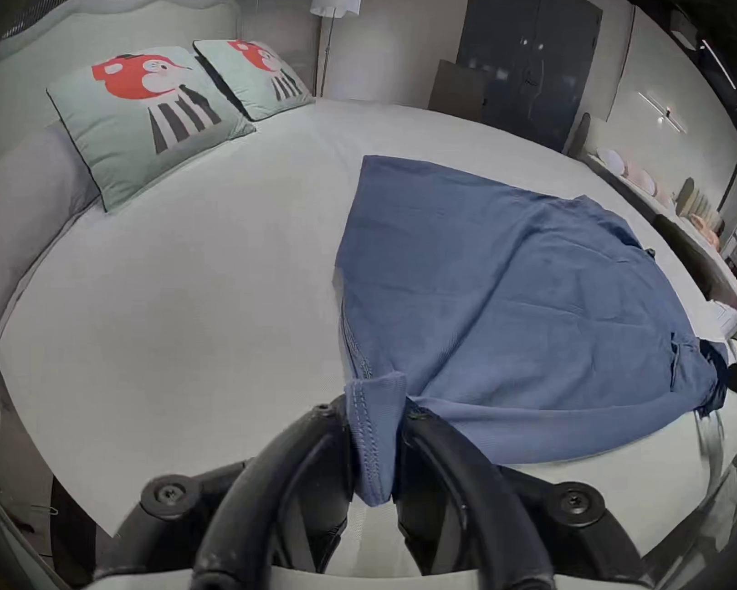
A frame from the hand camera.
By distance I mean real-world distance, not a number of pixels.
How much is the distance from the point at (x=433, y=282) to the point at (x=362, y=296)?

2.6 in

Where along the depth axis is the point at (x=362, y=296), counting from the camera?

8.5 in

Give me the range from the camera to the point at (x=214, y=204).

11.6 in

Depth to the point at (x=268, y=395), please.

6.2 in

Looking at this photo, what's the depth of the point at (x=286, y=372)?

6.7 in

